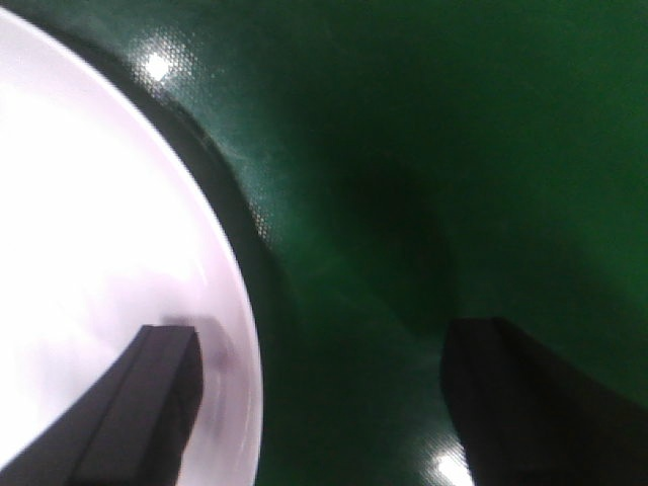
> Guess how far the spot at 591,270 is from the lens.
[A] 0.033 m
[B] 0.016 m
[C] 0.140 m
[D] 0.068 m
C
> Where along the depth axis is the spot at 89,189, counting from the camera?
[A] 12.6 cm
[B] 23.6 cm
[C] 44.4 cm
A
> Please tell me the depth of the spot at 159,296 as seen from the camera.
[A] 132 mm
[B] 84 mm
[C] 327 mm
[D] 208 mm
A
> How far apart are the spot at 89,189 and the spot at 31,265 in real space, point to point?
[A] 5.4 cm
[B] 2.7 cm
B
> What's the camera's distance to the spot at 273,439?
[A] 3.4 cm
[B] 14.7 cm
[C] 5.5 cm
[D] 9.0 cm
B
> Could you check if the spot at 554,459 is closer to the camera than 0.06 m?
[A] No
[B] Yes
A
